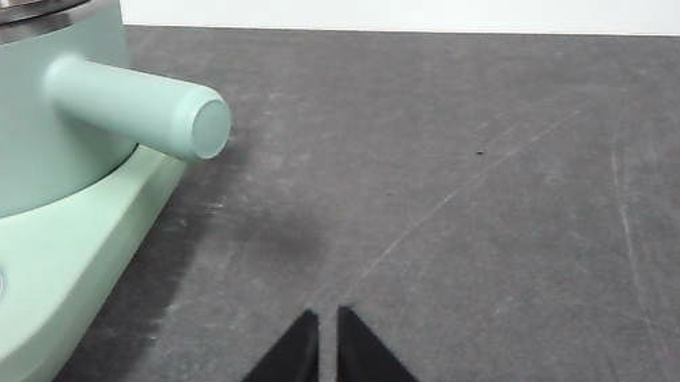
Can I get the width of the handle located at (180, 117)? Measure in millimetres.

I'd put it at 27 mm.

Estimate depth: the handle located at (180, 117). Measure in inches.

Estimated at 9.5 in.

